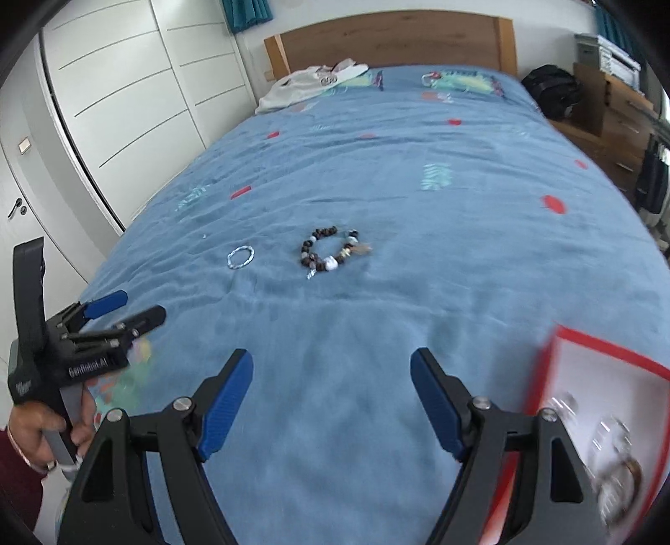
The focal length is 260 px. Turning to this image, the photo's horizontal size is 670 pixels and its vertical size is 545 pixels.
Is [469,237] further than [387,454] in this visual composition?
Yes

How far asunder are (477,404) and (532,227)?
296 millimetres

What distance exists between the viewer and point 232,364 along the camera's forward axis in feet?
0.323

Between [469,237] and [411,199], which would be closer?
[469,237]

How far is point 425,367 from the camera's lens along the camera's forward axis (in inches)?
3.79

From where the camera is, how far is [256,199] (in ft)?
1.379

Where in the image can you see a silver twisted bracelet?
[240,257]

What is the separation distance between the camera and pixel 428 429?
15.2 centimetres

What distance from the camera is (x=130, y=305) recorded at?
0.332 meters

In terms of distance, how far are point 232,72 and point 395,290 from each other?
6.373 ft

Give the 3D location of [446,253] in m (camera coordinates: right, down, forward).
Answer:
(0.122, -0.030, 0.252)

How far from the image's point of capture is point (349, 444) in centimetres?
16.1

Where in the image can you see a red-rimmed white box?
[603,377]

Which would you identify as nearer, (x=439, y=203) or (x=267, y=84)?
(x=439, y=203)

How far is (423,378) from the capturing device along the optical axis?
0.316 feet

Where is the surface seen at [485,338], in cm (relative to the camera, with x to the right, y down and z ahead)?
(12.9, 4.7, 18.4)

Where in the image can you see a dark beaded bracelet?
[331, 253]

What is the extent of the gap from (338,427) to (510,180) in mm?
424

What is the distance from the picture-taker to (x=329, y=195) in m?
0.368

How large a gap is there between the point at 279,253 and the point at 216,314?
0.106m
